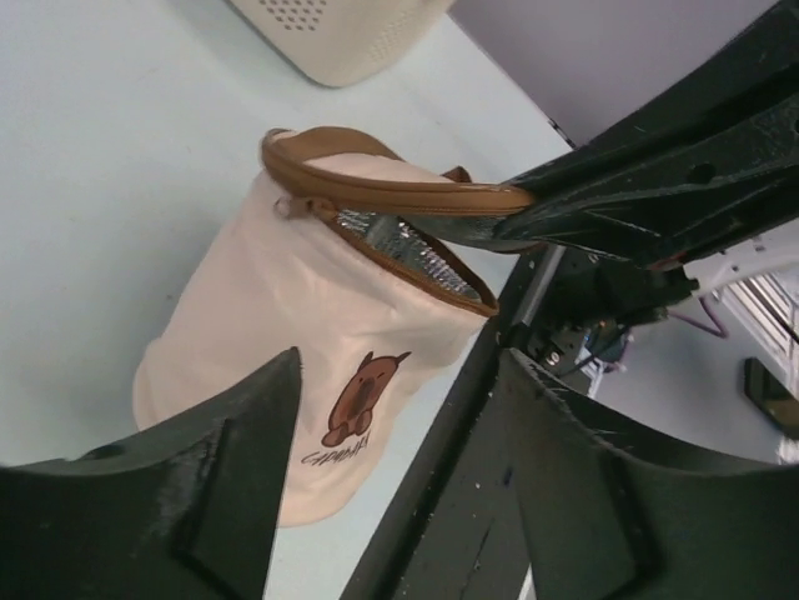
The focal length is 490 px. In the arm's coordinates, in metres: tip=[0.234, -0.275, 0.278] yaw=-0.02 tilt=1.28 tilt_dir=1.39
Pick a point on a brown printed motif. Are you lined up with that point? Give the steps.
Brown printed motif: pixel (351, 415)
Spot straight below the gripper: (233, 437)
Error right in the image ≈ 0.028 m
Error up in the image ≈ -0.001 m
Image right, in the arm's axes = (cos(yaw), sin(yaw)) = (cos(-0.02), sin(-0.02)) = (1.000, -0.020)
Image up, in the arm's axes = (-sin(yaw), cos(yaw)) = (0.020, 1.000)
Move = error right × image right + error up × image up = 0.028 × (1.000, -0.020) + (-0.001) × (0.020, 1.000) = (0.028, -0.002) m
Goal = tip + move = (0.234, -0.275) + (0.028, -0.002) = (0.262, -0.277) m
Distance to move = √(0.028² + (-0.002)²) = 0.028 m
Lined up (within 0.02 m)? 0.028 ≥ 0.02, so no
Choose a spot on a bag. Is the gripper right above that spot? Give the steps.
Bag: pixel (317, 269)
Spot straight below the gripper: (233, 437)
Error right in the image ≈ -0.008 m, after correcting for the viewing angle (in raw pixels, the point is right of the landing spot)
Error up in the image ≈ 0.055 m
Image right, in the arm's axes = (cos(yaw), sin(yaw)) = (cos(-0.02), sin(-0.02)) = (1.000, -0.020)
Image up, in the arm's axes = (-sin(yaw), cos(yaw)) = (0.020, 1.000)
Move = error right × image right + error up × image up = -0.008 × (1.000, -0.020) + 0.055 × (0.020, 1.000) = (-0.007, 0.055) m
Goal = tip + move = (0.234, -0.275) + (-0.007, 0.055) = (0.227, -0.220) m
Distance to move = √((-0.007)² + 0.055²) = 0.055 m
Lined up (within 0.02 m)? 0.055 ≥ 0.02, so no
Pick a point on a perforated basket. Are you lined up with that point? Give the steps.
Perforated basket: pixel (340, 43)
Spot straight below the gripper: (233, 437)
Error right in the image ≈ 0.041 m
Error up in the image ≈ 0.345 m
Image right, in the arm's axes = (cos(yaw), sin(yaw)) = (cos(-0.02), sin(-0.02)) = (1.000, -0.020)
Image up, in the arm's axes = (-sin(yaw), cos(yaw)) = (0.020, 1.000)
Move = error right × image right + error up × image up = 0.041 × (1.000, -0.020) + 0.345 × (0.020, 1.000) = (0.048, 0.344) m
Goal = tip + move = (0.234, -0.275) + (0.048, 0.344) = (0.282, 0.069) m
Distance to move = √(0.048² + 0.344²) = 0.347 m
Lined up (within 0.02 m)? 0.347 ≥ 0.02, so no
